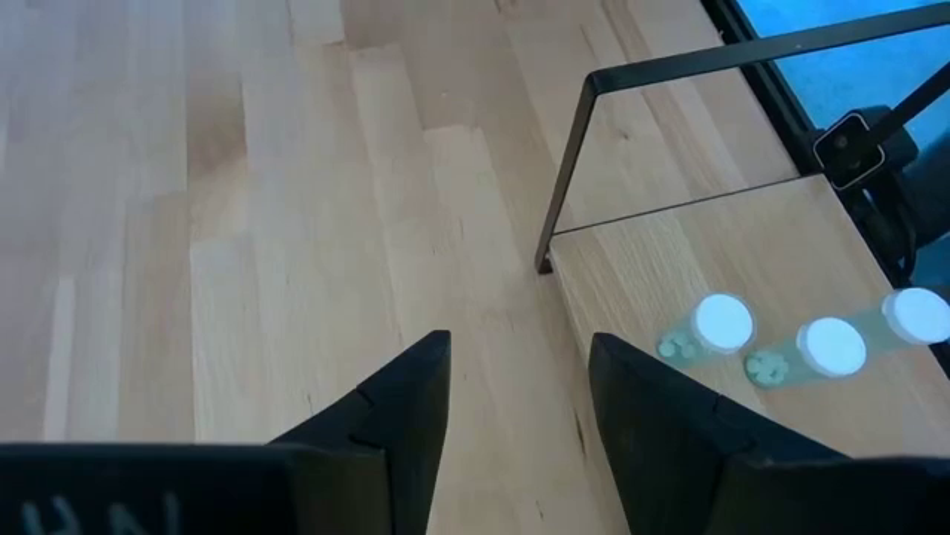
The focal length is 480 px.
Horizontal centring requires the white-capped bottle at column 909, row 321 to move toward the left.
The white-capped bottle at column 909, row 321 reaches the white cap at column 829, row 341 after moving, by the camera's directions, 4 cm to the left, 1 cm down and 0 cm back.
